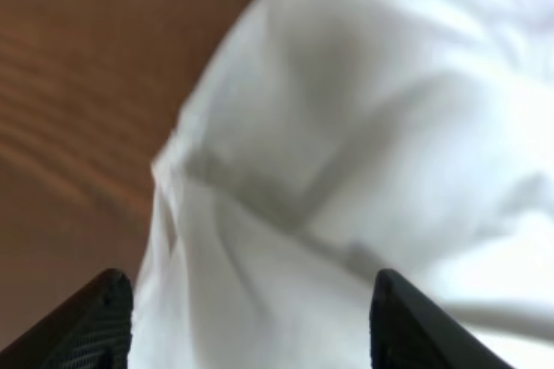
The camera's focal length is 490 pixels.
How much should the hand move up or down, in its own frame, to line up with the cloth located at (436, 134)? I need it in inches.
Shift 2.3 inches down.
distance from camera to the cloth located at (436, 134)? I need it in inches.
The camera is 11.0 inches from the cloth.
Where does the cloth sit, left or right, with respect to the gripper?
That's right.
